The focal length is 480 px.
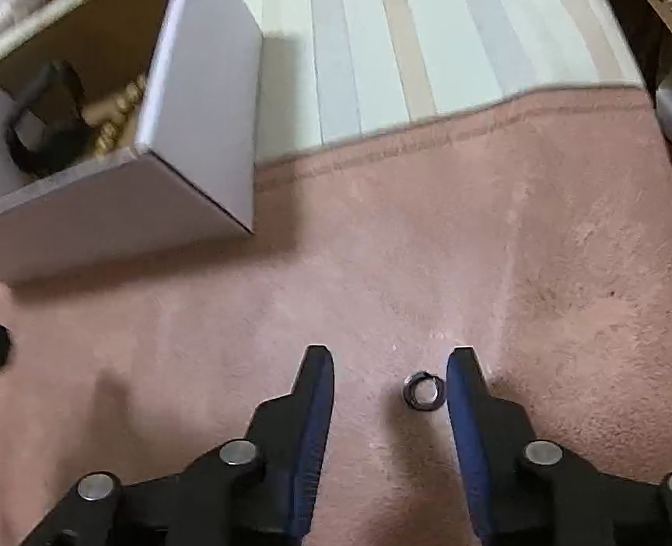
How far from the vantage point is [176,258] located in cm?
20.4

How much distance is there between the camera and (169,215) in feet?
0.57

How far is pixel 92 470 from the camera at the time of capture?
0.19 meters

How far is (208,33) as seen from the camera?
17.0 cm

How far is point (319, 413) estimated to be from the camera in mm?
98

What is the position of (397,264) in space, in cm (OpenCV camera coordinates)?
(2.2, -0.3, 17.1)

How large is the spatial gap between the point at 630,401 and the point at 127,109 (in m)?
0.27

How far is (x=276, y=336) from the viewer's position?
0.584ft

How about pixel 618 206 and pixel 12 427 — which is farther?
pixel 12 427

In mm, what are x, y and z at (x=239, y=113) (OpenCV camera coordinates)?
(-42, -67, 193)

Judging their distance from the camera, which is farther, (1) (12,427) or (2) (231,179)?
(1) (12,427)

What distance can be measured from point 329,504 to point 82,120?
0.23m

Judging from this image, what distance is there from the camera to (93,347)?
0.21 metres

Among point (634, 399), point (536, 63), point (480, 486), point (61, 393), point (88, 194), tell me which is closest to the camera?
point (480, 486)

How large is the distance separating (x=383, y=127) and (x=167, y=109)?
89mm

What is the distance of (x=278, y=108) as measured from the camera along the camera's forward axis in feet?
0.69

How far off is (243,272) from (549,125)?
134 mm

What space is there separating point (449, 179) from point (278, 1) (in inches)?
6.00

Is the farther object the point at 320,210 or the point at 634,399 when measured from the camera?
the point at 320,210

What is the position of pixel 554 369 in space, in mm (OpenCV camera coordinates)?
(70, 32, 143)

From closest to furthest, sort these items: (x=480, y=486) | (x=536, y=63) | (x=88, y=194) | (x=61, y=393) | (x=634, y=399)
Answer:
(x=480, y=486) → (x=634, y=399) → (x=88, y=194) → (x=536, y=63) → (x=61, y=393)

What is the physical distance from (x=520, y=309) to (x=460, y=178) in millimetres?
54

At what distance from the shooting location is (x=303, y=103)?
20.6 cm
